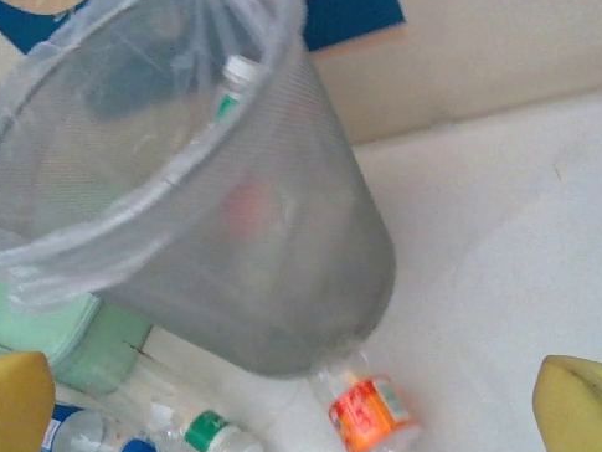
### If the image were flipped left-to-right, on which side of the orange-labelled bottle at 370,420 would the green-labelled bottle at 216,441 be, left or right? Return JSON.
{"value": "right"}

### If the orange-labelled bottle at 370,420 were knocked directly away from the green-labelled bottle at 216,441, would it slide toward the left or right edge of the picture? Return JSON.
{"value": "right"}

